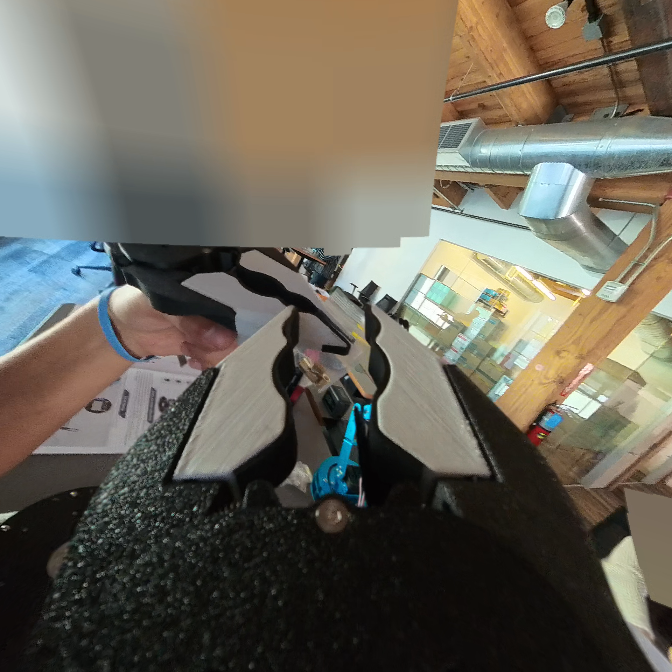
(1) in the picture how much farther away pixel (522, 402) is than the printed sheet at pixel (120, 411)
In centimeters, please. Digits only.
Solution: 179
(2) Let me know the depth of the blue wristband at pixel (109, 327). In centimeters, please. Digits only.
Solution: 23
(3) Pixel (15, 490) or pixel (649, 13), farther from camera?
Solution: pixel (649, 13)
(4) Which is nearer in depth, pixel (667, 283) or pixel (651, 0)?
Solution: pixel (651, 0)
(5) Tell me the distance from the viewpoint to pixel (657, 15). In centimeters, please. Digits only.
Solution: 135
